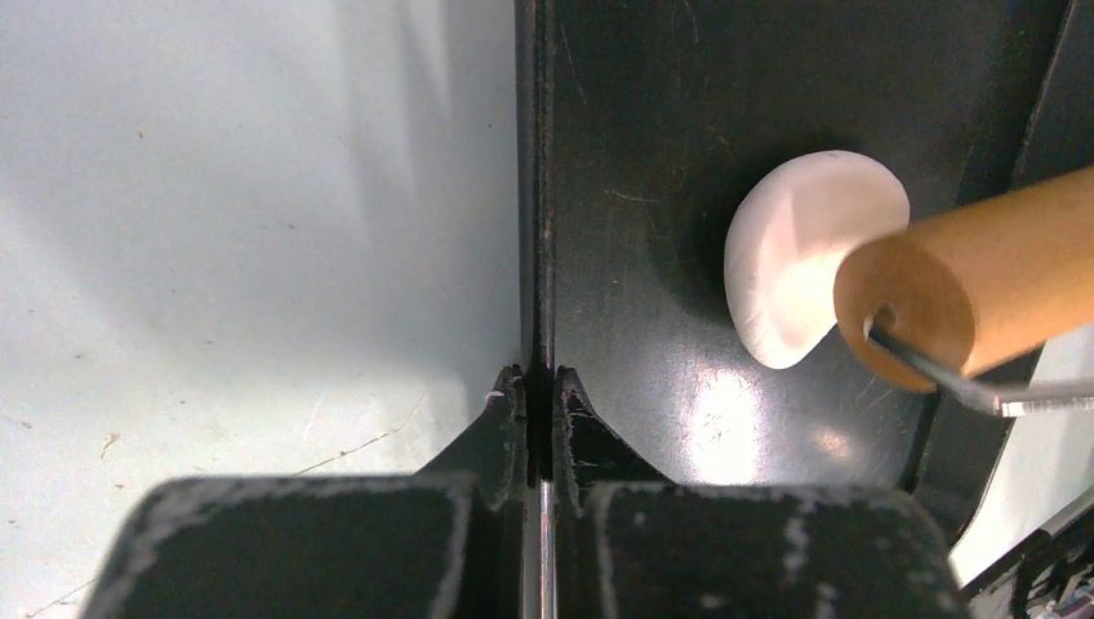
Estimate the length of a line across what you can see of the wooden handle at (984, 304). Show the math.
True size ≈ 3.8 cm
Opposite edges: (954, 210), (1003, 360)
Size in pixels = √((1003 − 954)² + (360 − 210)²) = 158 px
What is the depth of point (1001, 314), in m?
0.12
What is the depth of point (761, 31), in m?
0.14
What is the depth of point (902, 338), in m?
0.14
